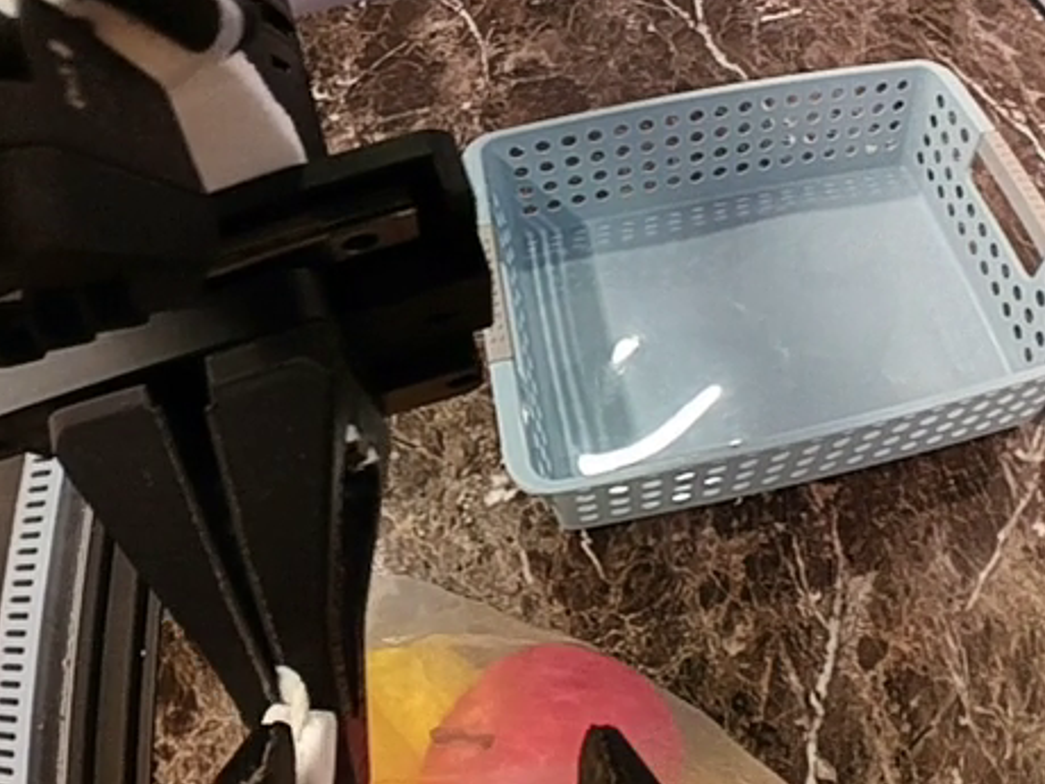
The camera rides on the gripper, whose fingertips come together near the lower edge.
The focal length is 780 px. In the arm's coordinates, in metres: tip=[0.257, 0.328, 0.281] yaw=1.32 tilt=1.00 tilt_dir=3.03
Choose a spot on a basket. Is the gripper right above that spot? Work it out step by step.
Basket: pixel (764, 287)
Where the gripper would land: (562, 779)
Gap right in the image ≈ 0.133 m
Gap up in the image ≈ 0.250 m
Image right, in the arm's axes = (cos(yaw), sin(yaw)) = (cos(1.32), sin(1.32)) = (0.248, 0.969)
Image up, in the arm's axes = (-sin(yaw), cos(yaw)) = (-0.969, 0.248)
Move = gap right · image right + gap up · image up = 0.133 · (0.248, 0.969) + 0.250 · (-0.969, 0.248) = (-0.209, 0.191) m
Target = tip + move = (0.257, 0.328) + (-0.209, 0.191) = (0.048, 0.519) m
Length of the move = √((-0.209)² + 0.191²) = 0.283 m
Lined up (within 0.02 m)? 0.283 ≥ 0.02, so no
